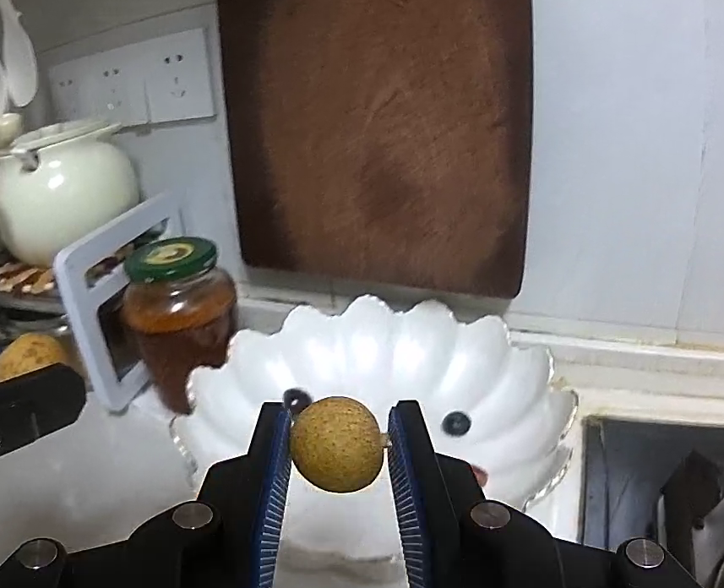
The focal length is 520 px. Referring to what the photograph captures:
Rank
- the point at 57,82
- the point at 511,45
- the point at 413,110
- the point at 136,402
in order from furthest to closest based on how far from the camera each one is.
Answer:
the point at 57,82 > the point at 136,402 > the point at 413,110 > the point at 511,45

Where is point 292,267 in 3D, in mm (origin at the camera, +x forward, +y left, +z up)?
(484, 65, 25)

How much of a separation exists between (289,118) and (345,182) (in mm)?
73

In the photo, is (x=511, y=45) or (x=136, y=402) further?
(x=136, y=402)

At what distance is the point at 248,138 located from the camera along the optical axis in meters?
0.44

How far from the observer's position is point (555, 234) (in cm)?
41.8

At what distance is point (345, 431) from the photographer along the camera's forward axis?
11.2 cm

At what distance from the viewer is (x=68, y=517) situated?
1.090 ft

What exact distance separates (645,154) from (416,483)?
0.38m

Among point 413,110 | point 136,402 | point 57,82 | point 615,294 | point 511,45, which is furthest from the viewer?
point 57,82

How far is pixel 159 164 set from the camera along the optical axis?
1.713 feet

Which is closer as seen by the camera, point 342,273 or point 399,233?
point 399,233

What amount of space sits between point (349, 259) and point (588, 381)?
0.25 metres

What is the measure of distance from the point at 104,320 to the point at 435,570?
0.42m

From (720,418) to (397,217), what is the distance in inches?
13.70

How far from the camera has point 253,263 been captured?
499mm

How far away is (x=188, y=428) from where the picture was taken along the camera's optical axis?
1.127 feet

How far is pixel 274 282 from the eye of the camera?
1.767 ft

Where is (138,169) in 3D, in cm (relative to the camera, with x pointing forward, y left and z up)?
(53.5, 25.0, 13.9)

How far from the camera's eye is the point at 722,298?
1.260 feet

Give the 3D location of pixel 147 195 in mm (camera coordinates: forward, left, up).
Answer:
(548, 243, 111)

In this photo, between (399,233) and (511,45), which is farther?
(399,233)

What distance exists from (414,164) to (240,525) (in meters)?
0.36
